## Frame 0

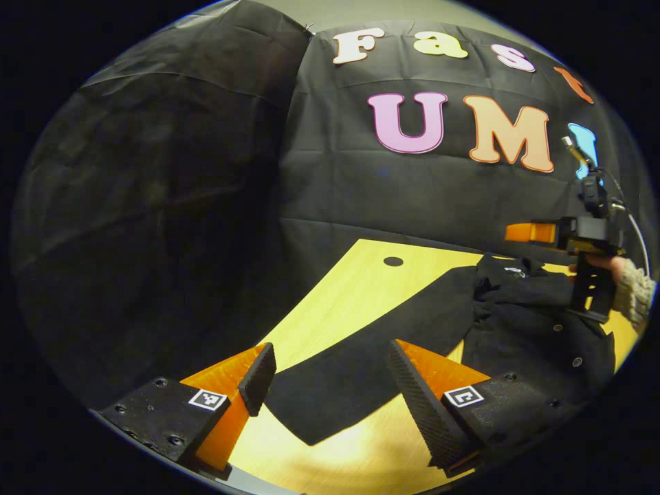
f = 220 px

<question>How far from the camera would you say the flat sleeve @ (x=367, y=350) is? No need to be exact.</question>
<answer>258 mm</answer>
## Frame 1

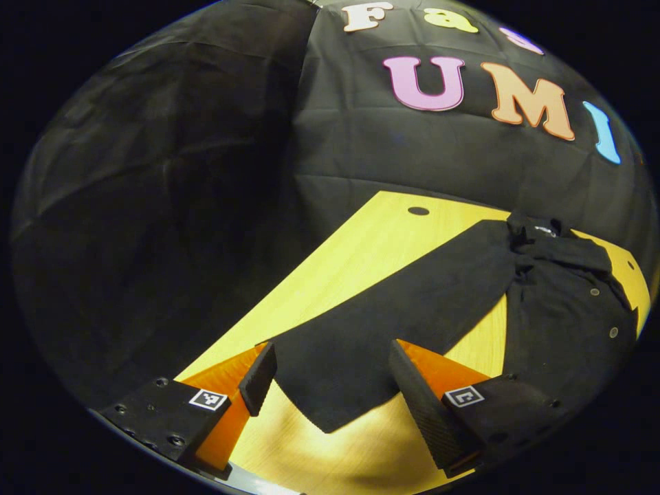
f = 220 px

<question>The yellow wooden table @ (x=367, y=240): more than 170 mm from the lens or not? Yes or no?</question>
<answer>Yes</answer>
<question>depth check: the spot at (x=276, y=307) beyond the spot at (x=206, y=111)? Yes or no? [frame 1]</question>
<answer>No</answer>
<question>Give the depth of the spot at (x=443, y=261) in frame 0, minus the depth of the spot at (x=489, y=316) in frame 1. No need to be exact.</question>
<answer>328 mm</answer>
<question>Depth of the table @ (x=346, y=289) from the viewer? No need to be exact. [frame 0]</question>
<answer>405 mm</answer>
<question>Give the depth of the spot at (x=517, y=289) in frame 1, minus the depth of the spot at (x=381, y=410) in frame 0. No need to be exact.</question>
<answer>32 mm</answer>
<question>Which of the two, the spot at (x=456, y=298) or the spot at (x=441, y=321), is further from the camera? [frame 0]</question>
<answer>The spot at (x=456, y=298)</answer>
